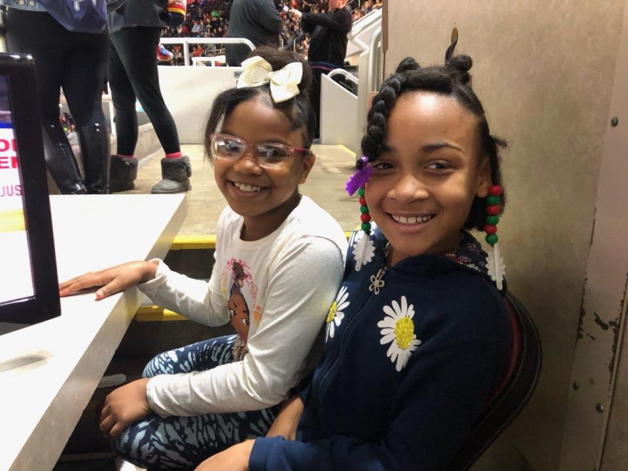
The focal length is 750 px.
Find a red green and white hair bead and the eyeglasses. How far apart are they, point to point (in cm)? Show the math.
Red green and white hair bead: pixel (493, 237), depth: about 81.6 cm
Eyeglasses: pixel (259, 150), depth: about 93.3 cm
Difference in the image plane: about 28.5 cm
Depth difference = 93.3 - 81.6 = 11.7 cm
Straight-line distance = sqrt(difference in the image plane^2 + depth difference^2) = sqrt(28.5^2 + 11.7^2) = 30.8 cm
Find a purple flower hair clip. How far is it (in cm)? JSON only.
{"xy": [359, 176], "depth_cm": 84.2}
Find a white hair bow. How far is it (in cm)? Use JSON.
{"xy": [275, 78], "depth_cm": 94.0}
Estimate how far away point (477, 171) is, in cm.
81.6
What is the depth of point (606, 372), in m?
0.78
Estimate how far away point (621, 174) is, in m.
0.74
